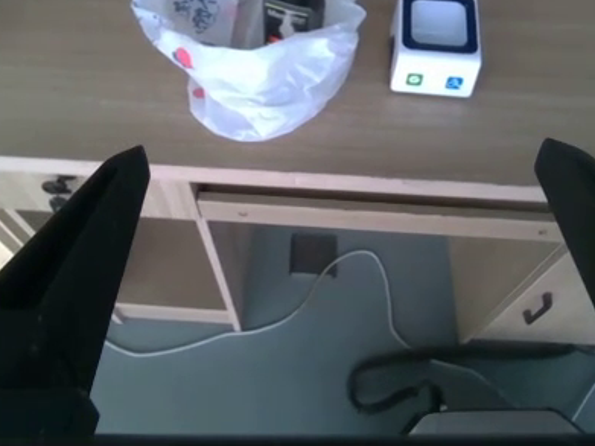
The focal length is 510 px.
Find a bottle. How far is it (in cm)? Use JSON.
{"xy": [291, 2], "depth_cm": 52.8}
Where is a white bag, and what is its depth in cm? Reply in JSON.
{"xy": [260, 87], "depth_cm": 50.2}
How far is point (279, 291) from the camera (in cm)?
120.3
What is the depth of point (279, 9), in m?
0.540
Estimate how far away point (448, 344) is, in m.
1.139
